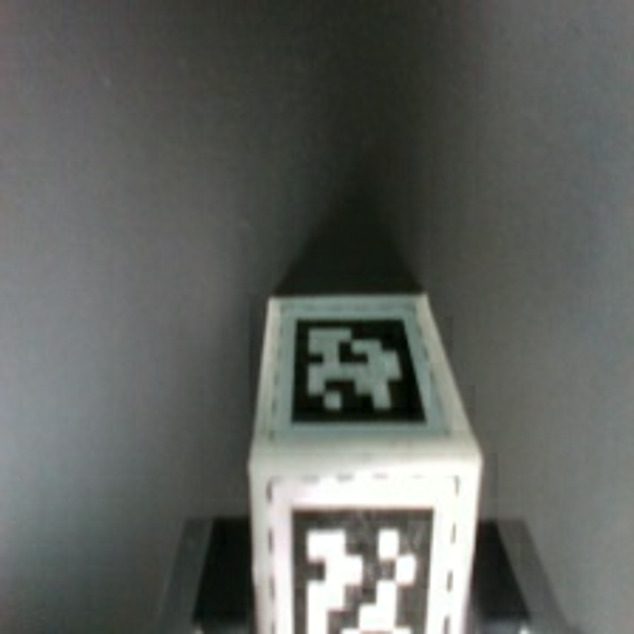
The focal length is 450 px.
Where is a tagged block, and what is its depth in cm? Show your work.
Location: (366, 462)
Edge pixels: (250, 464), (479, 464)
Apparent size = 479 - 250 = 229 px
Physical size ≈ 3.0 cm
Depth = focal length × physical size / apparent size = 450 × 3.0 / 229 = 5.9 cm
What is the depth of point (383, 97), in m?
0.077
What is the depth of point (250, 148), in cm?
7.8
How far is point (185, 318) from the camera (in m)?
0.086
